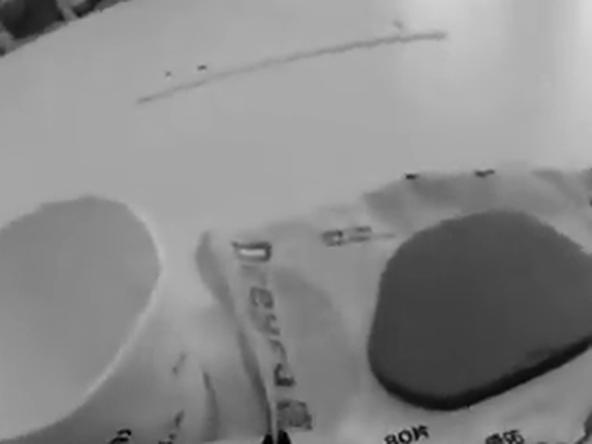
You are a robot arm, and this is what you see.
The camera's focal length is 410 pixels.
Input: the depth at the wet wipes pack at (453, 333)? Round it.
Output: 13 cm
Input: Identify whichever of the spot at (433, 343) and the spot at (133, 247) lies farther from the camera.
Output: the spot at (433, 343)
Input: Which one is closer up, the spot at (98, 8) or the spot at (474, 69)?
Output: the spot at (474, 69)
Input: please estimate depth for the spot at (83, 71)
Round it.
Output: 43 cm
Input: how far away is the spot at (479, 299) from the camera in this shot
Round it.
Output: 14 cm
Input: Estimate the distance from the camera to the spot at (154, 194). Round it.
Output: 23 cm
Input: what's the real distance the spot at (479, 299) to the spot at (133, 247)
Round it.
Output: 12 cm
